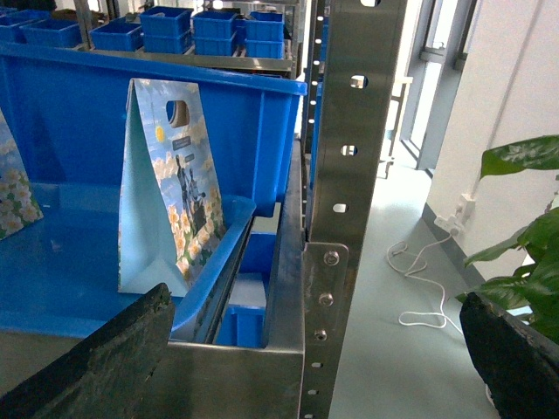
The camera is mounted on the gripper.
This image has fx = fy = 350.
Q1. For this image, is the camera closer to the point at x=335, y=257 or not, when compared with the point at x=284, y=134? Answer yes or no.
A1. yes

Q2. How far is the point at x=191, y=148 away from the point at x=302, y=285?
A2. 15.0 centimetres

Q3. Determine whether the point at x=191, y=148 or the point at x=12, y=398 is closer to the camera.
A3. the point at x=12, y=398

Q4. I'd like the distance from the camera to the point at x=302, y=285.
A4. 26.6 centimetres

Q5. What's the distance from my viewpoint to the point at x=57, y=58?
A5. 38.1 centimetres

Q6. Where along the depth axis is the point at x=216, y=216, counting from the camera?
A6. 34.9 centimetres

